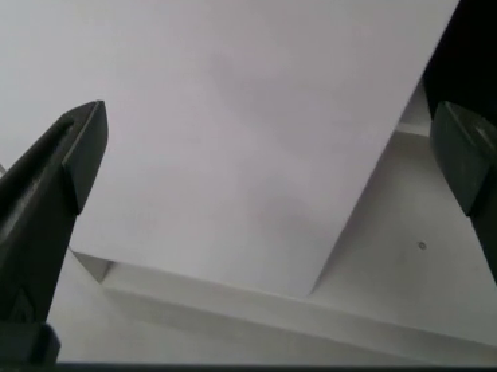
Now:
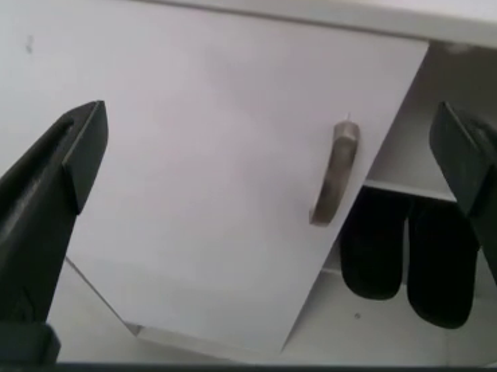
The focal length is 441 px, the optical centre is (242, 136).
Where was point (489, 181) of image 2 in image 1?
on the gripper
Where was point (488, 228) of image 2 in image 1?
on the gripper
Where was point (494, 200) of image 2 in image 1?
on the gripper
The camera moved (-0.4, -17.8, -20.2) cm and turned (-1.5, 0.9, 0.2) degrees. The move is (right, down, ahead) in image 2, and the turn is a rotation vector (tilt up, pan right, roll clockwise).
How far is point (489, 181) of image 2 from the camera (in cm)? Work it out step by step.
In image 1: it moves with the camera, so can't triangulate
Depth ≈ 10.2 cm
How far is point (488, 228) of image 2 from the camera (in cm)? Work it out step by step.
In image 1: it moves with the camera, so can't triangulate
Depth ≈ 10.2 cm
